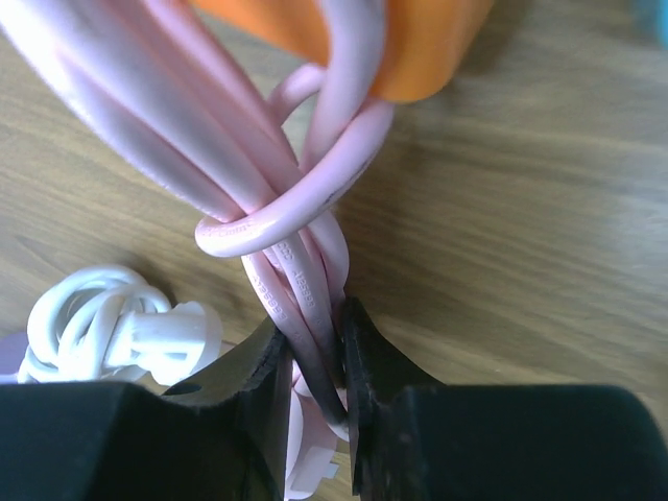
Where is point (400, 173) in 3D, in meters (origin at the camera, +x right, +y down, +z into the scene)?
(0.019, -0.024, 0.122)

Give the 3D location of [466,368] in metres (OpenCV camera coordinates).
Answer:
(0.048, 0.043, 0.152)

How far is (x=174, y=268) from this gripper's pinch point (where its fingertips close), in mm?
86

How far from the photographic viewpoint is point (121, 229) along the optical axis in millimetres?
197

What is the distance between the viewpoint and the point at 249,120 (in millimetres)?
80

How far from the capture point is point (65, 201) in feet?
0.67

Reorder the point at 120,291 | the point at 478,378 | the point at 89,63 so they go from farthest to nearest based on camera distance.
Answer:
the point at 120,291 > the point at 478,378 > the point at 89,63

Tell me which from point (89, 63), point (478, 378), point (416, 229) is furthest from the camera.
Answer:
point (478, 378)

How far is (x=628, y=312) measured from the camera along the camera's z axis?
11.5 cm

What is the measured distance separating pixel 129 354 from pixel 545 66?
169 mm

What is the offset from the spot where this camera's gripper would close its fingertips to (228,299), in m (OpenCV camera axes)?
(-0.044, 0.002, 0.041)

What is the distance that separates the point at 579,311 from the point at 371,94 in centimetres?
9.1

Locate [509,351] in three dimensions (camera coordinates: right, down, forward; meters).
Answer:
(0.059, 0.033, 0.140)

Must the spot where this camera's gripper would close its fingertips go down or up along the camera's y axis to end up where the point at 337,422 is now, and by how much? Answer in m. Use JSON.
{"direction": "down", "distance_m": 0.033}

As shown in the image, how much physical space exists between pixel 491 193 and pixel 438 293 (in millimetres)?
40

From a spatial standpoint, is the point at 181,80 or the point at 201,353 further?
the point at 201,353

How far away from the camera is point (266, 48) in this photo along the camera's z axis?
0.12 meters

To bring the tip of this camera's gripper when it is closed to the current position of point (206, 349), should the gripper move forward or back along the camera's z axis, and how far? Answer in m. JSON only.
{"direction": "forward", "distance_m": 0.021}

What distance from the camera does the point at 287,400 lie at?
11.3cm

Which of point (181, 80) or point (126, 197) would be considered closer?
point (181, 80)

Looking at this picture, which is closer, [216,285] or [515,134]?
[515,134]

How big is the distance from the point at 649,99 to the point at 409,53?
0.06 metres

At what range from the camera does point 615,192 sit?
10.1cm

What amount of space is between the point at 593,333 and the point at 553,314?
0.041ft

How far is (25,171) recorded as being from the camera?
20.6 centimetres

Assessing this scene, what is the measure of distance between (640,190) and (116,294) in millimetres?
191

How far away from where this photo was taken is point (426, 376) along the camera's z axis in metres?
0.08
